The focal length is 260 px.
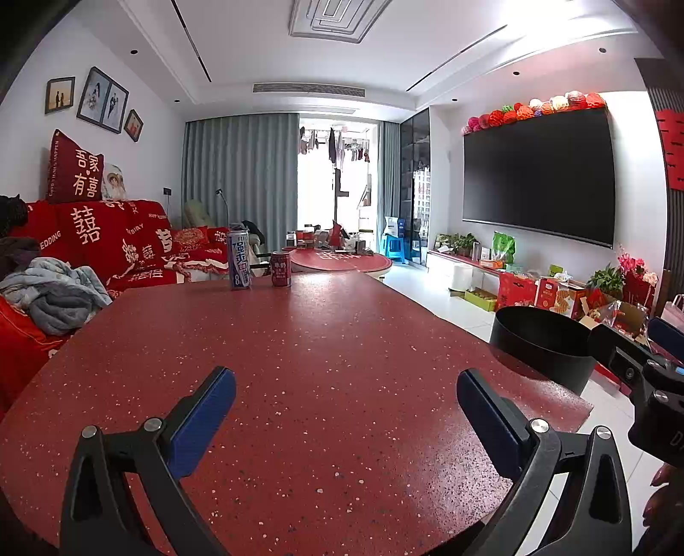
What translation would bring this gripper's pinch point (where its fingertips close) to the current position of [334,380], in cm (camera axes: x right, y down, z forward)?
(-1.1, 6.2, 15.8)

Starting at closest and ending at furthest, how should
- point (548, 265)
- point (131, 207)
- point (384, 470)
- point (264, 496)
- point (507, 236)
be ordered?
point (264, 496), point (384, 470), point (131, 207), point (548, 265), point (507, 236)

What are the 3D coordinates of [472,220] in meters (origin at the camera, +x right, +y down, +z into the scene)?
(1.420, -0.811, 2.607)

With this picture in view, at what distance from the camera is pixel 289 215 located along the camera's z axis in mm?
3641

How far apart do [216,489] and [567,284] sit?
6.429 ft

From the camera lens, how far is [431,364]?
0.32 m

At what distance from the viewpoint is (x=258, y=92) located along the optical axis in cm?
246.7

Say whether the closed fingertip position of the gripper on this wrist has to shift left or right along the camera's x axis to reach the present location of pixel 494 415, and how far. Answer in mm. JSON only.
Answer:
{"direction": "right", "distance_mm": 51}

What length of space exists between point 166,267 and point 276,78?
8.985 ft

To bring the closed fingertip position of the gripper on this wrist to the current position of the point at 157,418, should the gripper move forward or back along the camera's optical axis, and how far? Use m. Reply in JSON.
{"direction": "back", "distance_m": 0.067}

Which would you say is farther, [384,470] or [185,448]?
[384,470]

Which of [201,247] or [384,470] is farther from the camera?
[201,247]

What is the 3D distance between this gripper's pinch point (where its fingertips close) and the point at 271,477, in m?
0.12

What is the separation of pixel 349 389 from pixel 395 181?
413.5 cm

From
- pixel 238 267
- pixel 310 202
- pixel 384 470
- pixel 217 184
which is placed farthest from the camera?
pixel 310 202

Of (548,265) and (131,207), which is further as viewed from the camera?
(548,265)

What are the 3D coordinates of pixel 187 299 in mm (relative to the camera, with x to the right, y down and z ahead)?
(-360, 12, 533)

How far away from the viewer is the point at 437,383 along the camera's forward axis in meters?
0.28

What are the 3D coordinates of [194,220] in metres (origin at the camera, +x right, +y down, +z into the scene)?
(-1.715, -0.853, 2.614)

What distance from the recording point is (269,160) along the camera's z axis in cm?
333.8

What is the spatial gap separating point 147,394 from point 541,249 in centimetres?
259.1

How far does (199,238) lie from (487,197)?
9.422 feet

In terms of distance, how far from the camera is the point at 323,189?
405.6cm

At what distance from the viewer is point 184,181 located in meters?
3.07

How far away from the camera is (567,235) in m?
1.45

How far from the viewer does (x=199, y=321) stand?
0.43 m

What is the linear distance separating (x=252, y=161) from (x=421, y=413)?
3901mm
